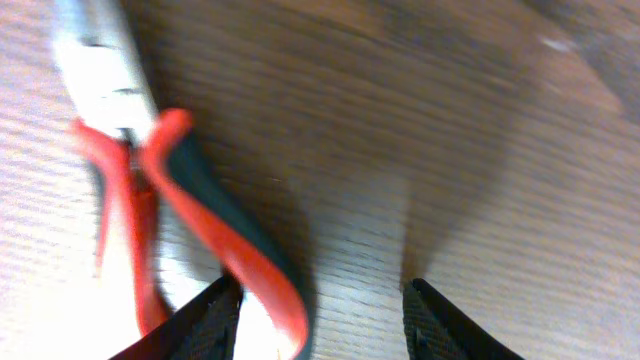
**If I'm looking through this camera, how far away is the spot at pixel column 444, row 277?**
roughly 0.098 m

**Any idea how far the spot at pixel column 323, row 57 is from the spot at pixel column 444, row 277?**
roughly 0.072 m

**Find the distance between the spot at pixel column 618, row 229 and the camera.**
roughly 0.092 m

